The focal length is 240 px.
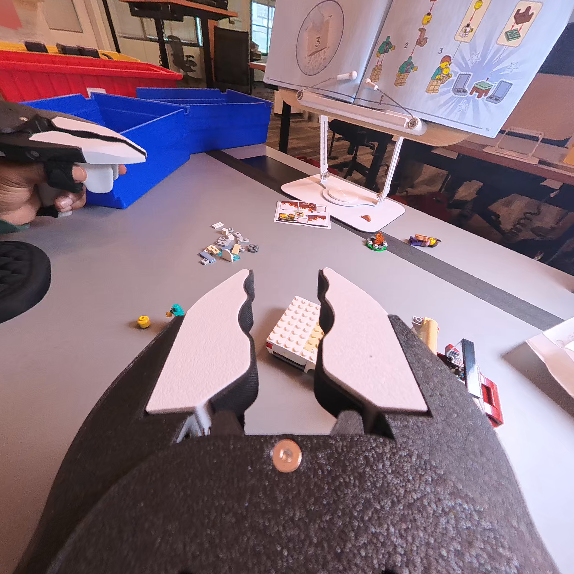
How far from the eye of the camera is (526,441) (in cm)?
19.8

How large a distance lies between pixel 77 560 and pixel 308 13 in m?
0.56

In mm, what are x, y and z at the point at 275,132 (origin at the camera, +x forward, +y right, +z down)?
(3805, -177, -2445)

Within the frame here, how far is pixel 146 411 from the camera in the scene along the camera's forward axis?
0.201ft

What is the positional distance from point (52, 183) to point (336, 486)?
36.9cm

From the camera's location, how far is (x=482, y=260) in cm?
39.0

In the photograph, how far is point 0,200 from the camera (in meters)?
0.25

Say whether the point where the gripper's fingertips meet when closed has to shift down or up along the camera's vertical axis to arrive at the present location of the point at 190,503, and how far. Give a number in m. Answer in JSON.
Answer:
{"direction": "down", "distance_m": 0.047}

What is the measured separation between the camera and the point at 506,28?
0.26m

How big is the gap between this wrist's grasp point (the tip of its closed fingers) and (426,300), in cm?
24.4

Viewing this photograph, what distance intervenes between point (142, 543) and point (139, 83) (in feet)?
3.06

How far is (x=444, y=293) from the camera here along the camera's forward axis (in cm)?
32.1

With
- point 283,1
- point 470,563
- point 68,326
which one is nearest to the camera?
point 470,563

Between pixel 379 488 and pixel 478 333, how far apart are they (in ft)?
1.01

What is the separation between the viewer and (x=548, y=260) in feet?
4.66

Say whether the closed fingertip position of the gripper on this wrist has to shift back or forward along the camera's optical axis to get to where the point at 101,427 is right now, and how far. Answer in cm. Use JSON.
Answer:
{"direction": "back", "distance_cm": 8.6}

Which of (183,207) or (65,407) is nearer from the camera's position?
(65,407)

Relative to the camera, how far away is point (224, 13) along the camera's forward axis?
2392 mm

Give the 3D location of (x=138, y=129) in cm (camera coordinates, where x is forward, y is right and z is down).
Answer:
(36.5, -22.5, -23.9)

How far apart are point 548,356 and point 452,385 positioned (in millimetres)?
267

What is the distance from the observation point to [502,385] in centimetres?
23.3

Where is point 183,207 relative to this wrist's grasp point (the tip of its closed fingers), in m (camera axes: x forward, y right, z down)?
(0.266, -0.175, -0.127)

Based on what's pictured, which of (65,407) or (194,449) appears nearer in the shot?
(194,449)

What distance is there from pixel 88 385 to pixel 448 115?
47.7 centimetres

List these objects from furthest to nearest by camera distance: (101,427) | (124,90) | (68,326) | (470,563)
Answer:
(124,90)
(68,326)
(101,427)
(470,563)

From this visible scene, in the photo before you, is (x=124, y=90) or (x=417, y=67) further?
(x=124, y=90)

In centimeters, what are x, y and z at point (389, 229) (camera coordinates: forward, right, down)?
(43.3, 18.4, -10.4)
